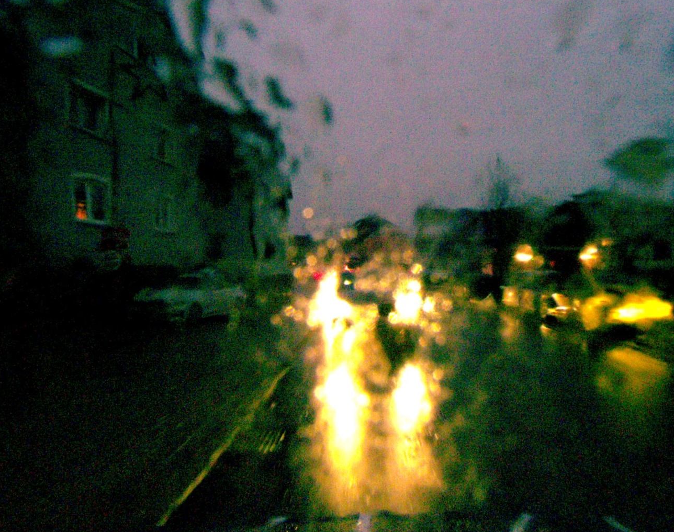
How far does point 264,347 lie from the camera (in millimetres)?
10631

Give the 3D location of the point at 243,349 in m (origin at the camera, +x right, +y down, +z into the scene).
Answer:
(-1.99, 1.79, 10.28)

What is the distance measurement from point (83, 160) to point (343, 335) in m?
7.98

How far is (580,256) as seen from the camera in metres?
29.0

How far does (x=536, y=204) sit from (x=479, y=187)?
151 ft

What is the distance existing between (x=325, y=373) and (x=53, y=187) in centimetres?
808

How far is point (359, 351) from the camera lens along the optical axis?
10.4 meters

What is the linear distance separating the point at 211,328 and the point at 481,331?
753cm

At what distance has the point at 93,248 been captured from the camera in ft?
41.4

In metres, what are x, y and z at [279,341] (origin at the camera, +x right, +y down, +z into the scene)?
(-1.36, 1.83, 11.51)

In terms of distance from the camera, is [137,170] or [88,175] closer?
[88,175]

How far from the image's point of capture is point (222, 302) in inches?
582

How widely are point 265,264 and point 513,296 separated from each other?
1315 centimetres

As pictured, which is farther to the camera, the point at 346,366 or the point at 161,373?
the point at 346,366

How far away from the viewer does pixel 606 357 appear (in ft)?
29.2

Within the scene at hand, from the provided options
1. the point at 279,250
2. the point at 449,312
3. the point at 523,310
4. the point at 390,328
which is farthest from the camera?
the point at 279,250

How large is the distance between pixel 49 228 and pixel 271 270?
15.6 m

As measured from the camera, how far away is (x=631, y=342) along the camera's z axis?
33.6 ft

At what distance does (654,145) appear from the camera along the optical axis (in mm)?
8570

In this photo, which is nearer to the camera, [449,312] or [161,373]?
[161,373]

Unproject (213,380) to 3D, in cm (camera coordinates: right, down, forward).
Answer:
(-189, 177, 743)

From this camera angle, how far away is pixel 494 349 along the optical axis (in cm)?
963

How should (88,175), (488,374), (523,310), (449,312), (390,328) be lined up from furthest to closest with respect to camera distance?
(449,312)
(523,310)
(88,175)
(390,328)
(488,374)
